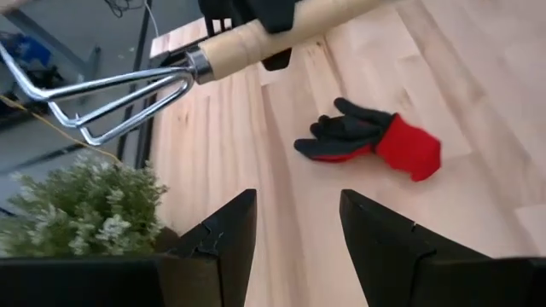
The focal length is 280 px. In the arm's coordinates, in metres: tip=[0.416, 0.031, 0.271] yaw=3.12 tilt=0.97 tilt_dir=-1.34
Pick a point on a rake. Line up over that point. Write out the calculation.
Rake: pixel (255, 38)
Going straight down, the gripper lands at: (364, 291)
Offset right in the image: about -0.008 m
Offset up in the image: about 0.068 m
Image right, in the arm's axes = (cos(yaw), sin(yaw)) = (cos(3.12), sin(3.12)) = (-1.000, 0.022)
Image up, in the arm's axes = (-sin(yaw), cos(yaw)) = (-0.022, -1.000)
Move = offset right * image right + offset up * image up = -0.008 * (-1.000, 0.022) + 0.068 * (-0.022, -1.000) = (0.007, -0.068) m
Goal = tip + move = (0.416, 0.031) + (0.007, -0.068) = (0.423, -0.037) m
Length of the move = sqrt(0.007^2 + (-0.068)^2) = 0.068 m
Lined up already (within 0.02 m)? 0.068 >= 0.02, so no
